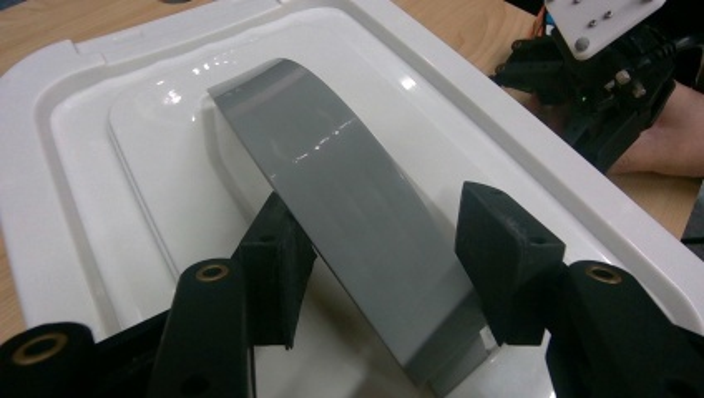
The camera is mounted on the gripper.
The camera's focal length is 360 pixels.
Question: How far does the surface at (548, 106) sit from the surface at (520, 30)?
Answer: roughly 16.2 cm

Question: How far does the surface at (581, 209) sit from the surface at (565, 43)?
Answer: roughly 12.2 cm

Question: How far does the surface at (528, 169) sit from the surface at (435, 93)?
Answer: roughly 6.4 cm

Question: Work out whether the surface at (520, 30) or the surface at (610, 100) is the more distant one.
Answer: The surface at (520, 30), by depth.

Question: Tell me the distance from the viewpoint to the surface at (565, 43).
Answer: I'd estimate 22.3 cm.

